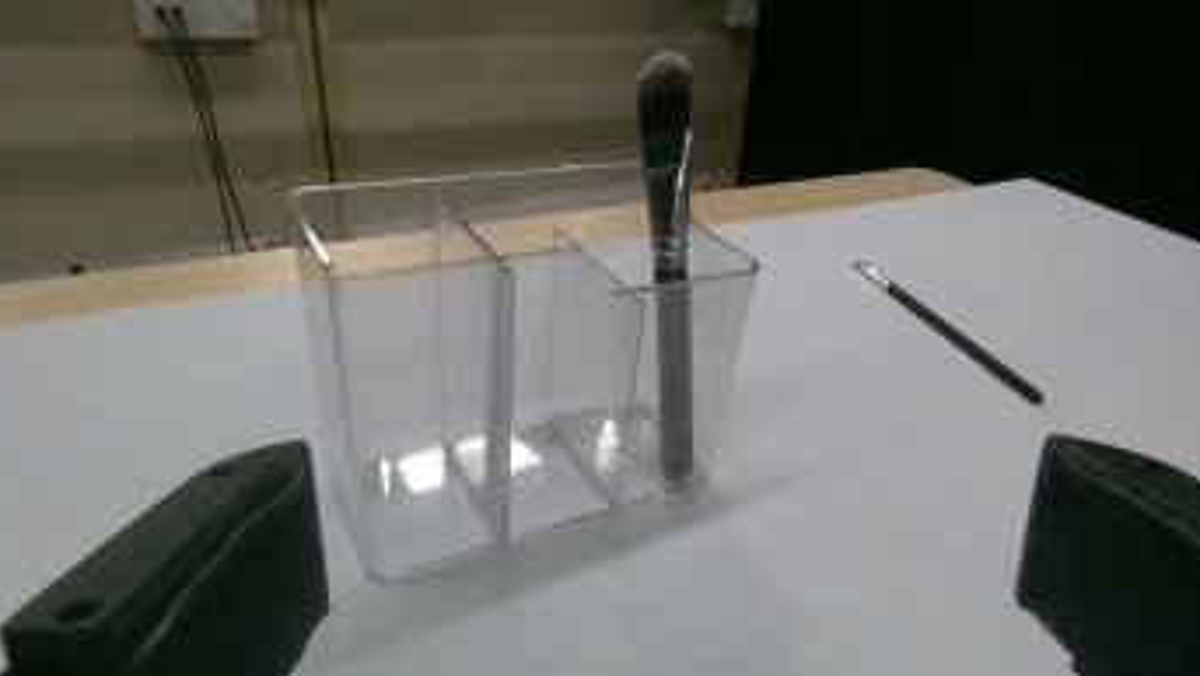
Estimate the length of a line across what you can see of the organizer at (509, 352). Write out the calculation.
True span ~ 11.1 cm
Edges: (513, 172), (562, 519)
Span in the image = sqrt((562 - 513)**2 + (519 - 172)**2) = 350 px
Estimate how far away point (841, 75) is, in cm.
140.0
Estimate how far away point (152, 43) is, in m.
1.152
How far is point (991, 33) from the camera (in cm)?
117.9
